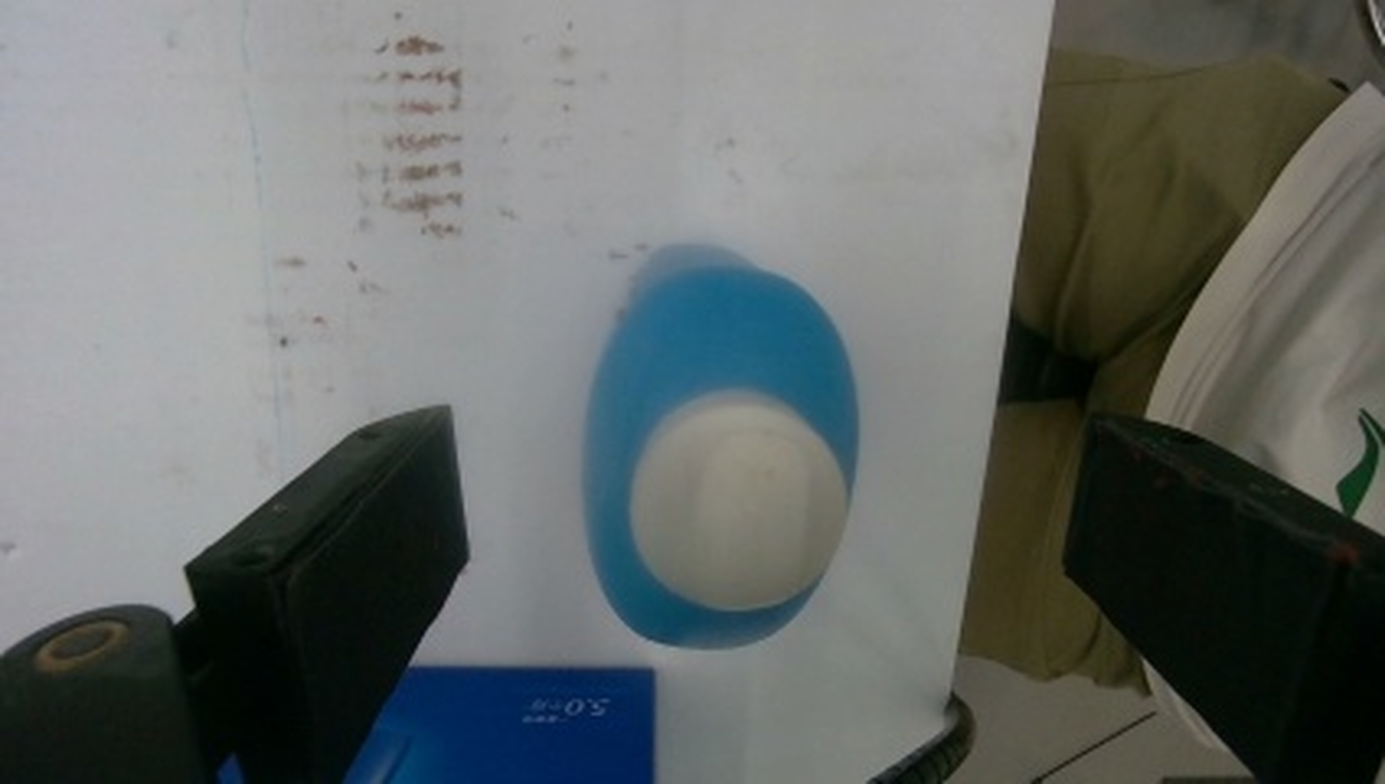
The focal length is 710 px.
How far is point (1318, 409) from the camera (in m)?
0.32
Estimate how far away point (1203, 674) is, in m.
0.07
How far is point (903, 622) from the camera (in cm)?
32.1
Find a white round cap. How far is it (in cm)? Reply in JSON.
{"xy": [736, 498], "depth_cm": 9.6}
